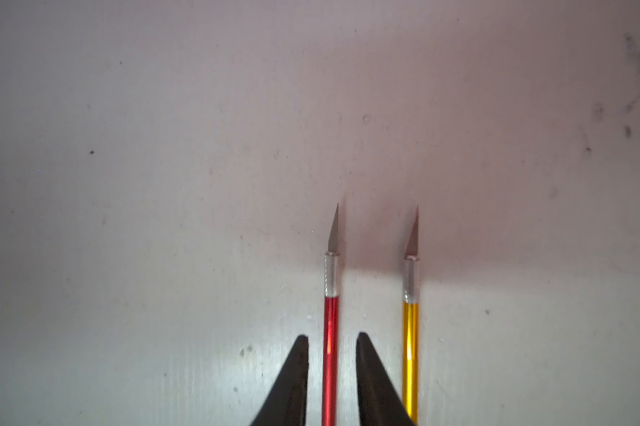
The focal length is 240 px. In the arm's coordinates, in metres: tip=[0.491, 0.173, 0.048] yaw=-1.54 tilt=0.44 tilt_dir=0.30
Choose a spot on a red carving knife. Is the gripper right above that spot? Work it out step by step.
Red carving knife: pixel (330, 331)
Spot straight below the gripper: (343, 308)
Error right in the picture ≈ -0.007 m
Error up in the picture ≈ -0.012 m
Picture right, in the arm's axes = (cos(yaw), sin(yaw)) = (cos(-1.54), sin(-1.54)) = (0.031, -1.000)
Picture up, in the arm's axes = (-sin(yaw), cos(yaw)) = (1.000, 0.031)
Move = error right × picture right + error up × picture up = -0.007 × (0.031, -1.000) + (-0.012) × (1.000, 0.031) = (-0.012, 0.007) m
Target = tip + move = (0.491, 0.173) + (-0.012, 0.007) = (0.479, 0.180) m
Distance to move = √((-0.012)² + 0.007²) = 0.014 m
Lined up (within 0.02 m)? 0.014 < 0.02, so yes
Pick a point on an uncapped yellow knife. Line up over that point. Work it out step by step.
Uncapped yellow knife: pixel (411, 342)
Spot straight below the gripper: (343, 308)
Error right in the picture ≈ 0.036 m
Error up in the picture ≈ -0.014 m
Picture right, in the arm's axes = (cos(yaw), sin(yaw)) = (cos(-1.54), sin(-1.54)) = (0.031, -1.000)
Picture up, in the arm's axes = (-sin(yaw), cos(yaw)) = (1.000, 0.031)
Move = error right × picture right + error up × picture up = 0.036 × (0.031, -1.000) + (-0.014) × (1.000, 0.031) = (-0.013, -0.036) m
Target = tip + move = (0.491, 0.173) + (-0.013, -0.036) = (0.478, 0.137) m
Distance to move = √((-0.013)² + (-0.036)²) = 0.038 m
Lined up already (within 0.02 m)? 0.038 ≥ 0.02, so no
